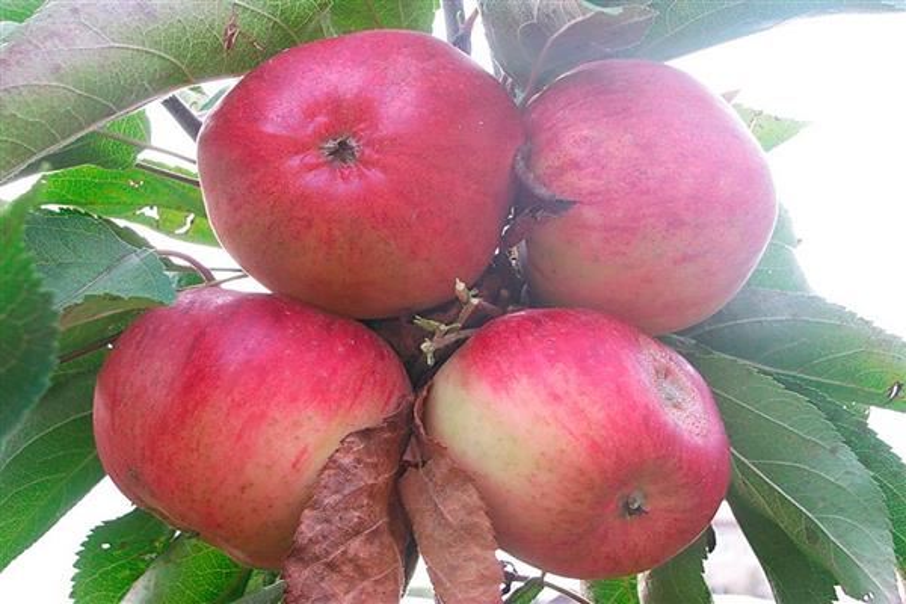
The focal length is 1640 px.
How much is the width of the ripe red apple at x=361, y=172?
Close to 7.1 centimetres.
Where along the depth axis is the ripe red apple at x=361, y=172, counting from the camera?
Around 36.6 centimetres.
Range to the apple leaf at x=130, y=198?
It's roughly 46.1 centimetres from the lens.
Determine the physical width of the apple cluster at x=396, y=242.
15.1 centimetres
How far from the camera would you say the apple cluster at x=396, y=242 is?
Around 36.8 centimetres.
